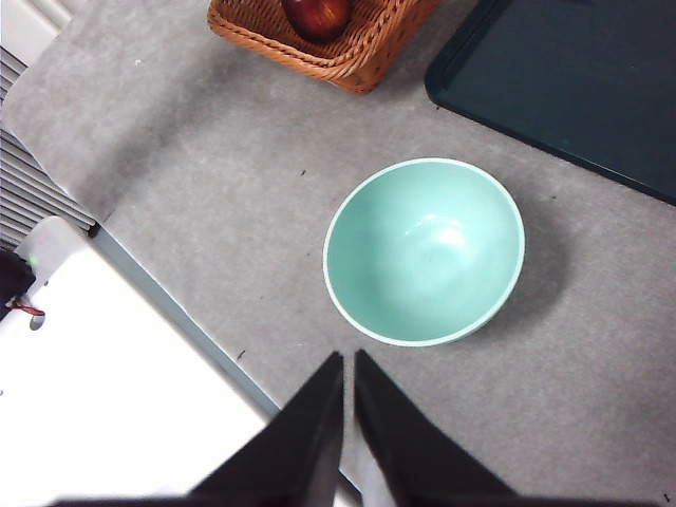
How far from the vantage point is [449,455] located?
0.246 feet

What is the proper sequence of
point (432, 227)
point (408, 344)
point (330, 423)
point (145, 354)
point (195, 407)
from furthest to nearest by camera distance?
point (145, 354), point (195, 407), point (432, 227), point (408, 344), point (330, 423)

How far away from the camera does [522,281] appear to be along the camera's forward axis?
307 mm

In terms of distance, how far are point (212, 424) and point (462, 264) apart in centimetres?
21.1

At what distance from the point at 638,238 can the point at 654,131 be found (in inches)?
2.94

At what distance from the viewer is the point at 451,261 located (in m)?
0.327

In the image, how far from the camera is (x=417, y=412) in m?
0.089

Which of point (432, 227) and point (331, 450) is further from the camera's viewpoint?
point (432, 227)

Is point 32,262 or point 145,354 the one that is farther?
point 32,262

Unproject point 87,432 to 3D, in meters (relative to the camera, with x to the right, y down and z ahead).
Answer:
(-0.207, 0.145, 0.383)

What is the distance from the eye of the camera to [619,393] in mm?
264

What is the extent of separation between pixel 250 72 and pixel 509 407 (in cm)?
38.6

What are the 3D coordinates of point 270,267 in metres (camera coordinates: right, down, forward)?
(-0.060, 0.013, 0.380)

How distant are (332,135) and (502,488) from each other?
1.208 feet

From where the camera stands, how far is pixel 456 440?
0.285 m

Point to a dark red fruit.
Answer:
[317, 13]

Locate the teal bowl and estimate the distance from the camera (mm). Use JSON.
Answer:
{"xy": [424, 251], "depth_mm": 335}

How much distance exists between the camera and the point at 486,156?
0.349m

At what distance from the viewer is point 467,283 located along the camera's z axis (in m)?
0.316
